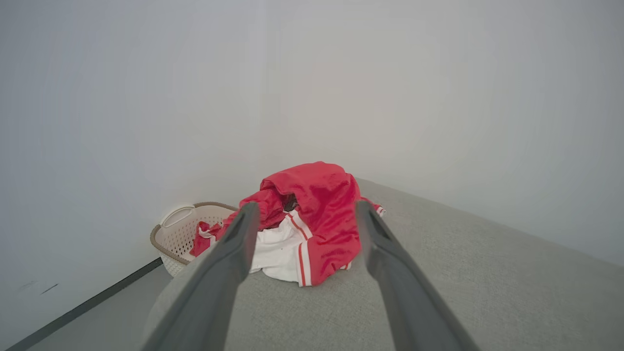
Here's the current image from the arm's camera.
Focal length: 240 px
From the viewpoint of this photo, the garment @ [321, 215] is 13.3 in away.
The nearer to the camera, of point [285, 202] and point [528, 28], is point [285, 202].
Point [120, 204] sits 21.7 in from the camera.
